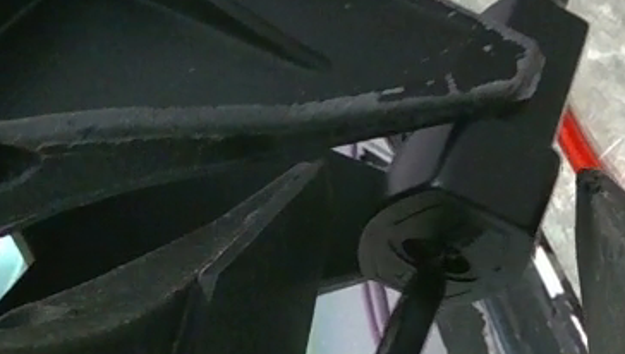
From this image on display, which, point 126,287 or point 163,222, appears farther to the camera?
point 163,222

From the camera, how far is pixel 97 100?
0.12 metres

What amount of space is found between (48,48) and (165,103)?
0.065 ft

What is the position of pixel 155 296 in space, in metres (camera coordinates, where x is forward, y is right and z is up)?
(0.088, -0.016, -0.013)

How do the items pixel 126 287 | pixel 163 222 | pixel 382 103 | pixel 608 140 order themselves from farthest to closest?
pixel 608 140 > pixel 163 222 > pixel 382 103 > pixel 126 287

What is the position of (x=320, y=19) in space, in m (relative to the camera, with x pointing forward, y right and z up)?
(0.123, 0.001, 0.026)

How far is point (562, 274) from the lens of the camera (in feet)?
1.27

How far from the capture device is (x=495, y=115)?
121 mm

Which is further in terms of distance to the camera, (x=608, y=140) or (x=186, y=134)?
(x=608, y=140)

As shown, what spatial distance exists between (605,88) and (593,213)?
266 millimetres

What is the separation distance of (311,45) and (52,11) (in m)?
0.04

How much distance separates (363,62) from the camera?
119mm

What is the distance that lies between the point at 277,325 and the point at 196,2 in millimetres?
51

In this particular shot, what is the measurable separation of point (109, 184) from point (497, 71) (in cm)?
6.0

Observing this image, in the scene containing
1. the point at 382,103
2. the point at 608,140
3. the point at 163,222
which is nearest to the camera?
the point at 382,103

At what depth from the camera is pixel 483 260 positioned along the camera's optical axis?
0.14 meters

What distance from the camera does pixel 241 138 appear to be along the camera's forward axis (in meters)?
0.11

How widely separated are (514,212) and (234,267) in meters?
0.04

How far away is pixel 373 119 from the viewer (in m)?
0.12

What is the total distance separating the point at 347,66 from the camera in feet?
0.39

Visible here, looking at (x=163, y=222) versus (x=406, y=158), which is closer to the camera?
(x=406, y=158)

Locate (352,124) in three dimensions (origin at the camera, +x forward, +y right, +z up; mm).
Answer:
(115, 6, 8)

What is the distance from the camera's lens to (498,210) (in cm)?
11.8
